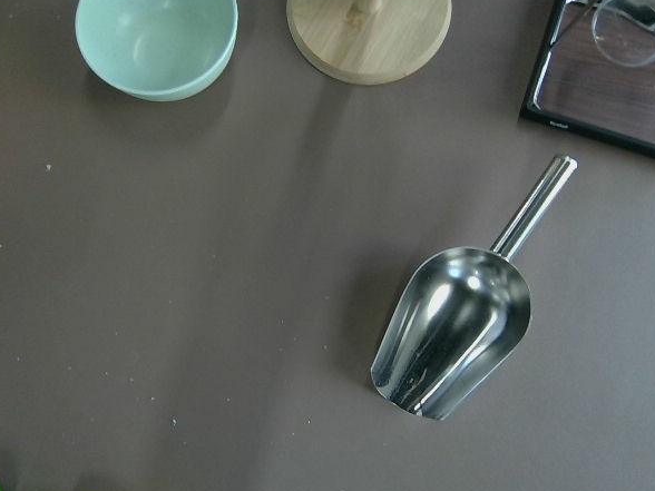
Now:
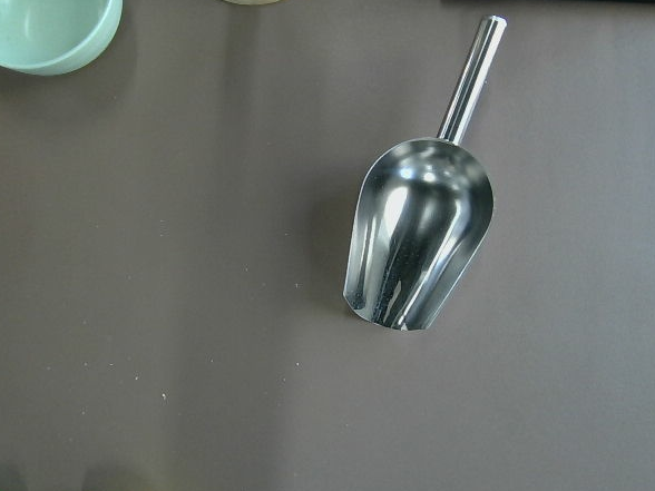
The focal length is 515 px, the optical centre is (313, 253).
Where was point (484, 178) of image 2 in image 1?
[525, 299]
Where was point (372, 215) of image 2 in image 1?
[414, 303]
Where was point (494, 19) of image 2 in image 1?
[566, 159]
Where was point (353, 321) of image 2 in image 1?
[371, 395]
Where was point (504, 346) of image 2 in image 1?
[505, 454]
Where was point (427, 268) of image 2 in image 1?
[453, 364]
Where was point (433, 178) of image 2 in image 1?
[478, 284]
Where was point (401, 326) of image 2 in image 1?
[416, 412]
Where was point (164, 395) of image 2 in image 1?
[174, 421]
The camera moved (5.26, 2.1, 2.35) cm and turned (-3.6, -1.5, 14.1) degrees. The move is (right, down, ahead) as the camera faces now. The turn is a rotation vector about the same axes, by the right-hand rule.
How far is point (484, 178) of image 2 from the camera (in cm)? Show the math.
In image 1: (525, 299)
Lens distortion: small
Without the rotation = (525, 299) rotated by (3.6, 1.5, -14.1) degrees = (542, 212)
Parallax in x = 542 - 484 = 58 px
Pixels from centre = 542 - 313 = 229 px
Depth = (focal length · move right - pixels from centre · move ahead) / parallax = (515 · 5.26 - 229 · 2.35) / 58 = (2708.9 - 538.15) / 58 = 2170.75 / 58 = 37.4 cm
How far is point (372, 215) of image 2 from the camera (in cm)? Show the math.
In image 1: (414, 303)
Lens distortion: small
Without the rotation = (414, 303) rotated by (3.6, 1.5, -14.1) degrees = (433, 243)
Parallax in x = 433 - 372 = 61 px
Pixels from centre = 433 - 313 = 120 px
Depth = (focal length · move right - pixels from centre · move ahead) / parallax = (515 · 5.26 - 120 · 2.35) / 61 = (2708.9 - 282) / 61 = 2426.9 / 61 = 39.8 cm
